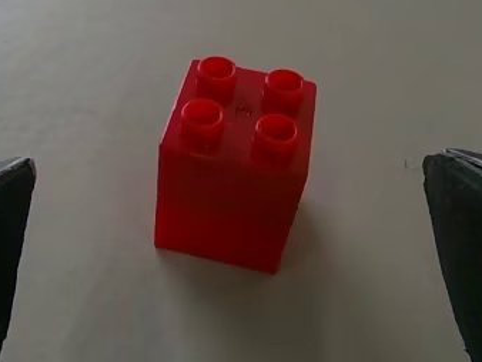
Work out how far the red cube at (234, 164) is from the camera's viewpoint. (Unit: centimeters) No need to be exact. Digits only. 12
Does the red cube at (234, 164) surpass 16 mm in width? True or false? true
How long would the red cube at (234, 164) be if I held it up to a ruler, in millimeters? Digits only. 45
